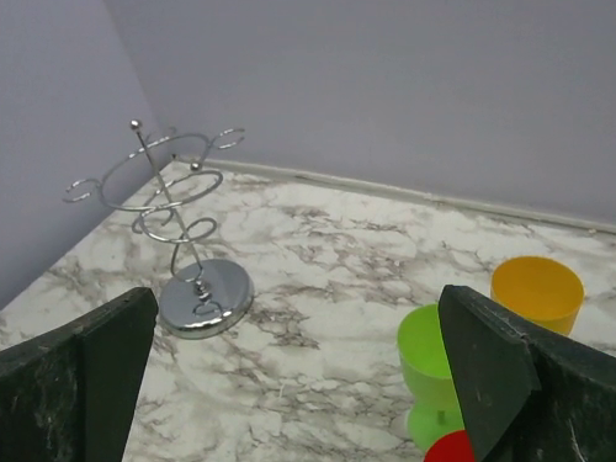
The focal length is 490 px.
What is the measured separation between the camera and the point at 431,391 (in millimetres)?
419

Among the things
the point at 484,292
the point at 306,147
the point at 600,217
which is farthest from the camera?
the point at 306,147

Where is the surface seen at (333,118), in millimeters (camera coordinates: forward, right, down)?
(856, 45, -197)

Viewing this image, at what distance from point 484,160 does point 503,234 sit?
0.399 feet

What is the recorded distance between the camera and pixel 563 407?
7.6 cm

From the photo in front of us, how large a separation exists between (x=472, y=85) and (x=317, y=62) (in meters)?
0.253

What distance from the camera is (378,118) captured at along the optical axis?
0.810m

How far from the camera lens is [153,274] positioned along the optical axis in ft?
2.678

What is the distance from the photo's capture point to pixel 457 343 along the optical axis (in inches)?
5.19

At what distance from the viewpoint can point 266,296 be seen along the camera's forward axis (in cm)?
73.4

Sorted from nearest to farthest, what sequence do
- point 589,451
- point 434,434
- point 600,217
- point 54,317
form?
point 589,451, point 434,434, point 600,217, point 54,317

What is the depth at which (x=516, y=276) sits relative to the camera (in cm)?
48.1

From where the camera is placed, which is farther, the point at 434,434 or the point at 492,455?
the point at 434,434

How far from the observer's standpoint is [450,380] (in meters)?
0.398

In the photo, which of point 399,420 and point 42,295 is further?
point 42,295

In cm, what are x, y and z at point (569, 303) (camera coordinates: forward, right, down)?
(44.1, 24.3, 6.7)

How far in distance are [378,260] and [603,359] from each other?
2.181 feet

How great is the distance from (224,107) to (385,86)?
0.349 meters

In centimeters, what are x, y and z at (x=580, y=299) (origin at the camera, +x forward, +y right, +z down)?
(43.6, 25.1, 6.3)

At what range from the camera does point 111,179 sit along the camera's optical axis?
3.309ft

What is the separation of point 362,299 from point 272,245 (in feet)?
0.653

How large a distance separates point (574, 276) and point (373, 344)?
267mm

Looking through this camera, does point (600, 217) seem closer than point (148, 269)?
Yes
